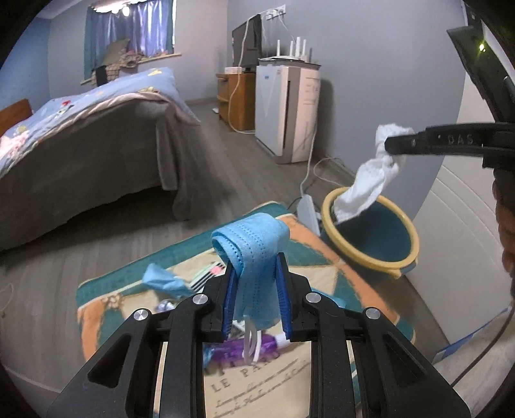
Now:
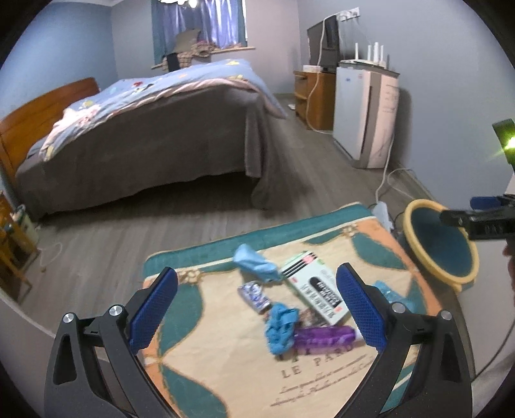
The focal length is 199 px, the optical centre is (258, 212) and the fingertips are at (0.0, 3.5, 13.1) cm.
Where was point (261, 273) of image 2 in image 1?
[171, 291]
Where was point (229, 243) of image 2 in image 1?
[143, 263]
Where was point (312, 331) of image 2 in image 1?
[231, 344]
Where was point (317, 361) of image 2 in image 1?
[245, 372]
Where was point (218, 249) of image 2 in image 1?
[133, 271]
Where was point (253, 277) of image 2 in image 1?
[166, 296]
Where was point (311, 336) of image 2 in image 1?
[230, 349]
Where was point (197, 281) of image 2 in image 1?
[118, 306]
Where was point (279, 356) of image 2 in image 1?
[204, 370]
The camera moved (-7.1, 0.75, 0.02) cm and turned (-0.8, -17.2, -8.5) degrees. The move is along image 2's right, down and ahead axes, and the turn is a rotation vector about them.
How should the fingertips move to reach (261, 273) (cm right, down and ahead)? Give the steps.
In image 1: (171, 291)
Lens distortion: too large to triangulate
Estimated depth ≈ 30.5 cm
Right of the camera ≈ 0.5 cm
Down from the camera ≈ 9.7 cm
Offset = (right, down, depth) - fingertips = (0.5, 9.7, 30.5) - (0.0, 3.5, 13.1) = (0.5, 6.2, 17.4) cm
Would the fingertips close on that exact spot? no
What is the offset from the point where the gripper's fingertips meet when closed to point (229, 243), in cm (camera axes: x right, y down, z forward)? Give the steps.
In image 1: (143, 263)
Lens distortion: too large to triangulate
Estimated depth ≈ 37.2 cm
Right of the camera = (x - centre x) · depth / focal length = (229 - 258) · 37.2 / 199 = -5.4 cm
Down from the camera = (y - centre y) · depth / focal length = (243 - 212) · 37.2 / 199 = 5.8 cm
Offset = (right, down, depth) - fingertips = (-5.4, 5.8, 37.2) - (0.0, 3.5, 13.1) = (-5.4, 2.3, 24.1) cm
Would the fingertips close on that exact spot? no
